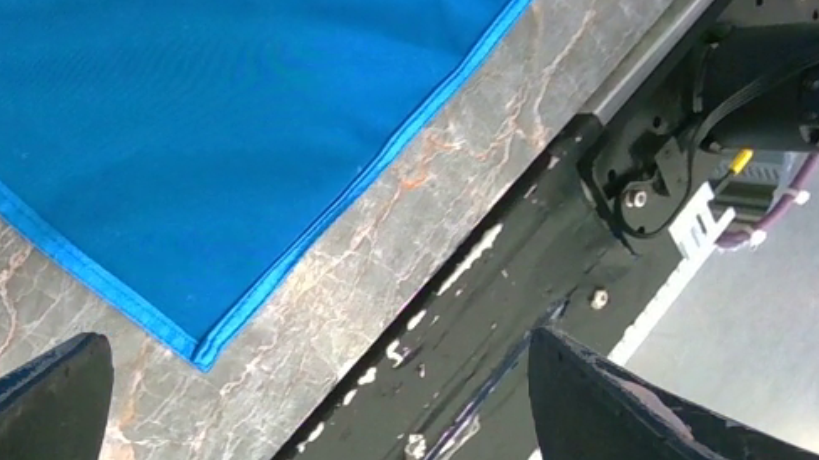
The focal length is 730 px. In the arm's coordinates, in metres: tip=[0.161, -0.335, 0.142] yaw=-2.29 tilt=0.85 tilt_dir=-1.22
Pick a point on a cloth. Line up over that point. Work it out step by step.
Cloth: pixel (163, 34)
Spot straight below the gripper: (147, 255)
Gap right in the picture ~ 0.009 m
Gap up in the picture ~ 0.077 m
Picture right, in the arm's axes = (cos(yaw), sin(yaw)) = (cos(-2.29), sin(-2.29)) = (-0.659, -0.752)
Picture up, in the arm's axes = (-sin(yaw), cos(yaw)) = (0.752, -0.659)
Move = gap right * picture right + gap up * picture up = 0.009 * (-0.659, -0.752) + 0.077 * (0.752, -0.659) = (0.052, -0.058) m
New position = tip + move = (0.161, -0.335) + (0.052, -0.058) = (0.213, -0.393) m
Length of the move = sqrt(0.052**2 + (-0.058)**2) = 0.078 m
Lined up already (within 0.02 m)? 0.078 >= 0.02, so no
